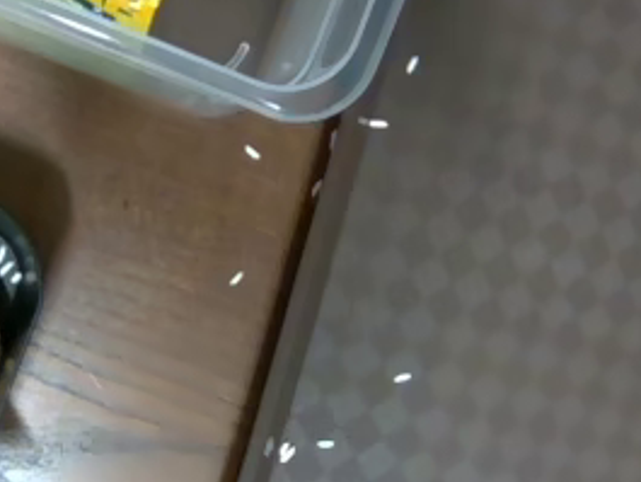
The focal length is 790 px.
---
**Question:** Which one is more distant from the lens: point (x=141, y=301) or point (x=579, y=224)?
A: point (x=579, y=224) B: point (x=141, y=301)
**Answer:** A

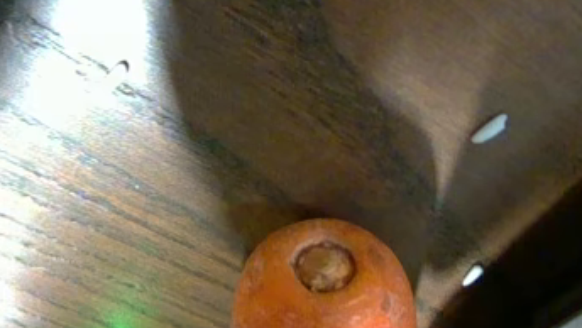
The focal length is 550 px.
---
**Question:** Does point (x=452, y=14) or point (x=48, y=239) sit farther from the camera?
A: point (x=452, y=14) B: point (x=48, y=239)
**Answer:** B

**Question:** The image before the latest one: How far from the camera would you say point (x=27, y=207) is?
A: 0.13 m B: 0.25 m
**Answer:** B

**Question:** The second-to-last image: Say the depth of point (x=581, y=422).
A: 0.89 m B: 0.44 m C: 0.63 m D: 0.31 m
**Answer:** D

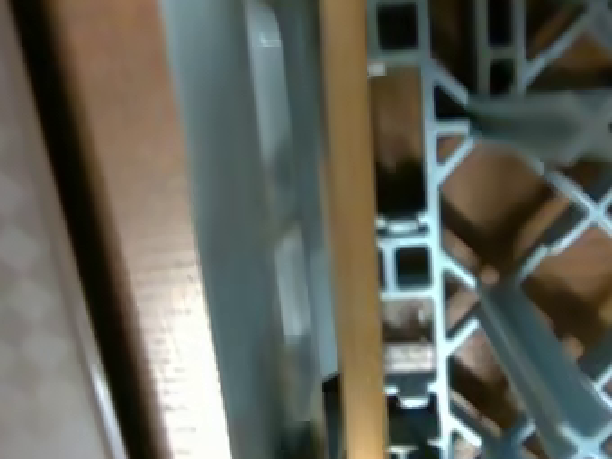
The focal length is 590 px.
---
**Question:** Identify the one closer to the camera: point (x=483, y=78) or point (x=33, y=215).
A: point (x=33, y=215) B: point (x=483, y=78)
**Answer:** B

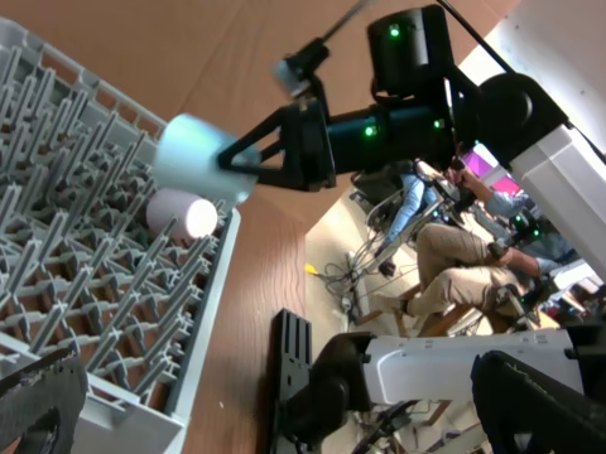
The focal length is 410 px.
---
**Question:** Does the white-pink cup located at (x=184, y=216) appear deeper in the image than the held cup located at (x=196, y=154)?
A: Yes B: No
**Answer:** A

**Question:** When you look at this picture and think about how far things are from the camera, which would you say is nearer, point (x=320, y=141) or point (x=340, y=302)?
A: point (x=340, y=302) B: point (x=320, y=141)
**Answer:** B

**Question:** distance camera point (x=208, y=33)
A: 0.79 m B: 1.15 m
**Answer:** A

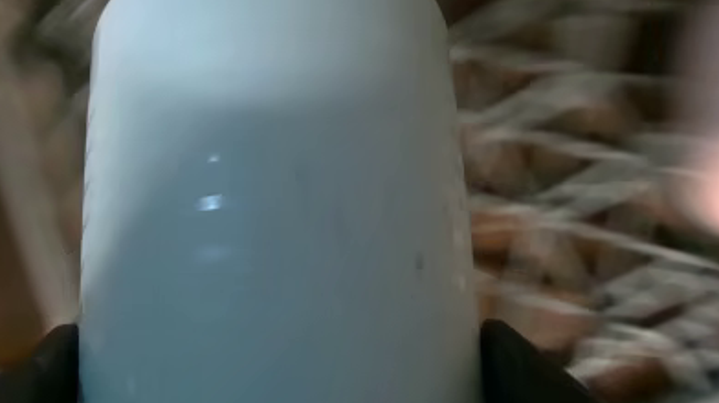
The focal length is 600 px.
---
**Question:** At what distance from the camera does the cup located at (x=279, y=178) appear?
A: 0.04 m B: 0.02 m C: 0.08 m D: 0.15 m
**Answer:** C

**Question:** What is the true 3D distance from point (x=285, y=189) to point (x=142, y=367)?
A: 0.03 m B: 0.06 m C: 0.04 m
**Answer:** A

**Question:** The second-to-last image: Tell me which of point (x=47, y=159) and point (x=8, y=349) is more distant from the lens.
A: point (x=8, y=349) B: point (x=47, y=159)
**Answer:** B

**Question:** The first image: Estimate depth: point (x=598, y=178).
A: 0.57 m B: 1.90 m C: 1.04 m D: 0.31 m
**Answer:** D

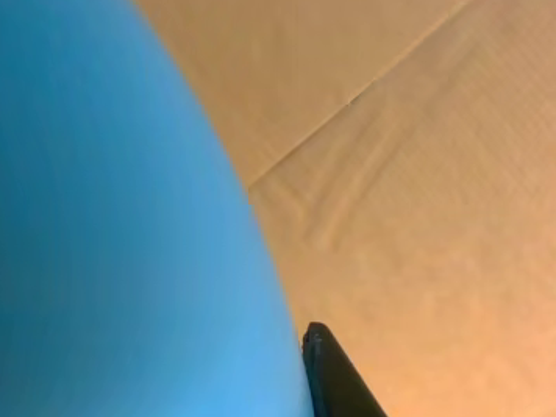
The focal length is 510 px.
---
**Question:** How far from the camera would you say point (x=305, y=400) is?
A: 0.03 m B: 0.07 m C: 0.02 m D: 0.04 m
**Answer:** B

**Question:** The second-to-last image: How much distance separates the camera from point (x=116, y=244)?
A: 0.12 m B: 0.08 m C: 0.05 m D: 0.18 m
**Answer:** B

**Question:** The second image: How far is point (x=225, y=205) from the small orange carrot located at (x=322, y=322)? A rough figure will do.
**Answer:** 0.03 m

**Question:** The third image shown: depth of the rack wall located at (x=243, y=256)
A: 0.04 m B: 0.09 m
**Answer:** B

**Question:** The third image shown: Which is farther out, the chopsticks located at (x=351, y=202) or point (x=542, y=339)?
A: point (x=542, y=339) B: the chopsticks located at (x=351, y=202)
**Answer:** A

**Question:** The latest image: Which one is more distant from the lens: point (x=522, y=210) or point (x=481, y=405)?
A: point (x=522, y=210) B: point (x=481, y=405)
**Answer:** B

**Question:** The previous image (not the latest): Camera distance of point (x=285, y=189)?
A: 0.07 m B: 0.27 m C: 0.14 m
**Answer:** A

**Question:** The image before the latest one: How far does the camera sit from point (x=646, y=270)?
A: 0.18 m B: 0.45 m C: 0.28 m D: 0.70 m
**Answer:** C

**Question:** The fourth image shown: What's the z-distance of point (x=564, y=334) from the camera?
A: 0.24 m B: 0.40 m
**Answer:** B

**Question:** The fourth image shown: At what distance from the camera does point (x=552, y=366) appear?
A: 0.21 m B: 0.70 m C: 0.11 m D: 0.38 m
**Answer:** D

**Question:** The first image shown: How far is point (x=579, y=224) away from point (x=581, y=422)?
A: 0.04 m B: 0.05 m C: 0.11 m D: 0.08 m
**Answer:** D

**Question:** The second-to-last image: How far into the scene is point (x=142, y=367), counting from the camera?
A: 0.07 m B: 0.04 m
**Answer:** A

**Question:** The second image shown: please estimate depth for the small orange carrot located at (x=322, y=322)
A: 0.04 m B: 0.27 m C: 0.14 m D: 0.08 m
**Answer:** D

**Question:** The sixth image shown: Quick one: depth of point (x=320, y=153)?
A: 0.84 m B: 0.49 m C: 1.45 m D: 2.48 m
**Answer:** B

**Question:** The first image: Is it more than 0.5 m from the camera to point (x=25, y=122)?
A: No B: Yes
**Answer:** A

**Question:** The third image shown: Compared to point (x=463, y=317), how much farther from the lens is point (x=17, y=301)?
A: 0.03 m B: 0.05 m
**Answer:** A

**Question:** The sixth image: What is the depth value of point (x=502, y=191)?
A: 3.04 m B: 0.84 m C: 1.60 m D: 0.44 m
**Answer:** D

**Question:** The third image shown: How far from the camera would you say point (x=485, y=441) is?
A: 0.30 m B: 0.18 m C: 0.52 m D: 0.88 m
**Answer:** B

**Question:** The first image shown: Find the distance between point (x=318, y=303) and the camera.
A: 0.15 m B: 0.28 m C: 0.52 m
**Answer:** B

